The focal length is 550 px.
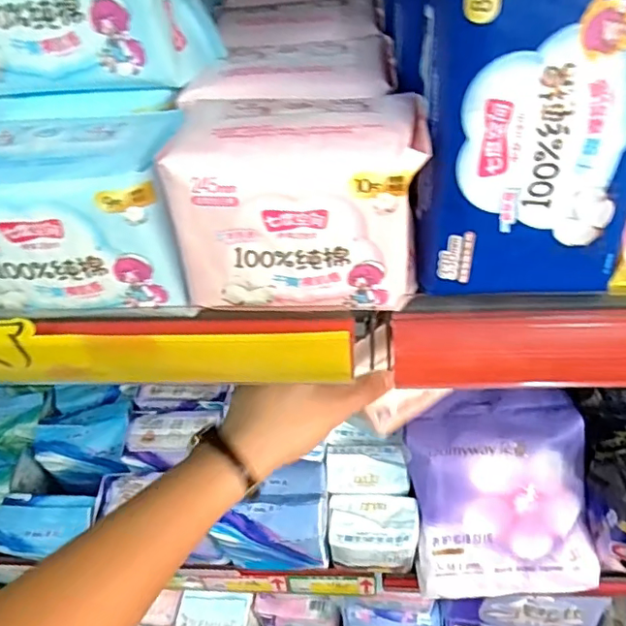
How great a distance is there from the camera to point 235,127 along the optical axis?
22.8cm

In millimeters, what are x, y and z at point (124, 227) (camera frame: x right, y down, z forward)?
(-82, -37, 241)

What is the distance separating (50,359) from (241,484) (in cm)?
13.8

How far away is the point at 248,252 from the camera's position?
241 mm

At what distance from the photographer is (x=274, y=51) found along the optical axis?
0.940 feet

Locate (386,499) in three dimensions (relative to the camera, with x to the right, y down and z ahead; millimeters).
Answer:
(68, 173, 513)

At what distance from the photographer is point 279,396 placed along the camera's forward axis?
0.364m

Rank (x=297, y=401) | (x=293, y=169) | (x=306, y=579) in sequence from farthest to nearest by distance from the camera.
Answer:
(x=306, y=579) → (x=297, y=401) → (x=293, y=169)

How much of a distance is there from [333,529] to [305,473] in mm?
57

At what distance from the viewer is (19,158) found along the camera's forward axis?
0.797 feet

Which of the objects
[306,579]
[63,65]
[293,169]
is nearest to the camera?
[293,169]

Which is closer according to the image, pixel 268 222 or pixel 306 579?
pixel 268 222

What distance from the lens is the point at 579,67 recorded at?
19.8cm

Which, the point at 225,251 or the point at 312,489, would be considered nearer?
the point at 225,251

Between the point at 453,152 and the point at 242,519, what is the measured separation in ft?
1.207

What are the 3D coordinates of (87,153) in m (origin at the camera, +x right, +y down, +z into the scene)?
(-0.098, -0.069, 0.240)

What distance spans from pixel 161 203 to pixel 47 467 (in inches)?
16.94

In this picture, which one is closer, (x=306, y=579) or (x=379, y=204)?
(x=379, y=204)

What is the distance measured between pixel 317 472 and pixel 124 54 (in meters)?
0.366

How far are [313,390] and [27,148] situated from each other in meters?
0.216

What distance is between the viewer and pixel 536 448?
48.5 centimetres

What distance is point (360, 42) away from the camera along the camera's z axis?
11.36 inches

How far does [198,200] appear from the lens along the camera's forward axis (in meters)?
0.225
